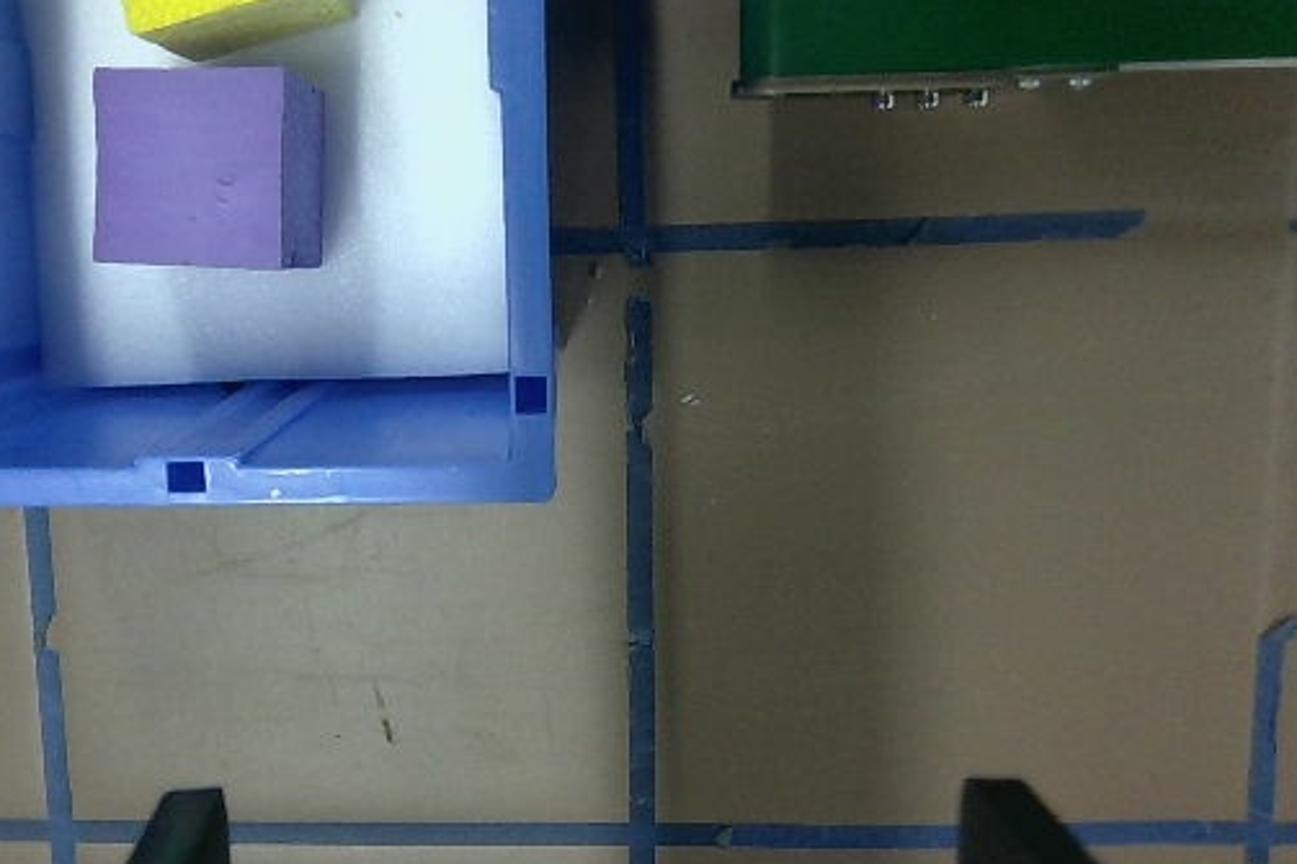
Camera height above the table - 17.6 inches.
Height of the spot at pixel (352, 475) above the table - 5.2 inches.
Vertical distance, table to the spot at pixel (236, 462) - 5.2 inches.
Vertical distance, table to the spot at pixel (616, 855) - 0.0 inches.
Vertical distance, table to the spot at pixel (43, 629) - 0.0 inches.
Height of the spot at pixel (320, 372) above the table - 1.5 inches.
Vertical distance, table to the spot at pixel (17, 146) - 1.7 inches.
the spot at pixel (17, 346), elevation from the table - 2.1 inches.
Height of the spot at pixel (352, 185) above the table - 1.3 inches.
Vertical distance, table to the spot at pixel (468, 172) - 1.3 inches.
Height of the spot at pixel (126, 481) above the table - 5.3 inches.
